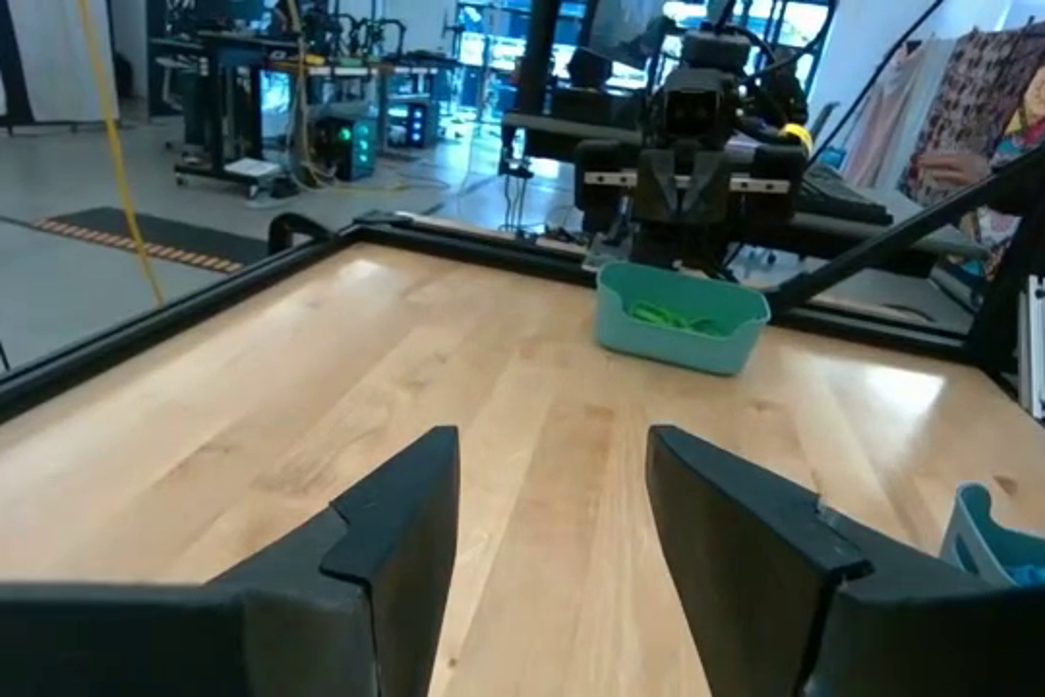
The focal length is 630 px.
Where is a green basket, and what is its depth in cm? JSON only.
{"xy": [676, 341], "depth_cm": 55.1}
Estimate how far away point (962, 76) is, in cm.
359.5
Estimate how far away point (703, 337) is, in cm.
54.1
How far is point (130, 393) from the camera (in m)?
0.411
